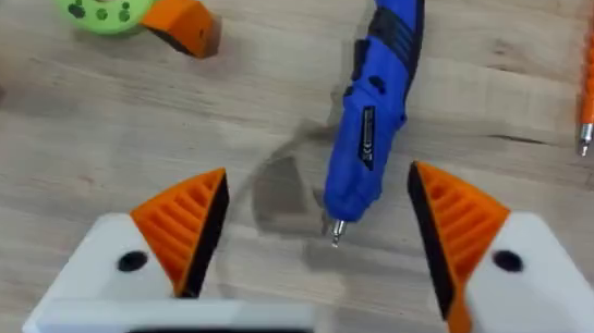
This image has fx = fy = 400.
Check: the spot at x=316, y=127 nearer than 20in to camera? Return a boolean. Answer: True
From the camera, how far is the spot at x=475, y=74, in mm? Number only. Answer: 352
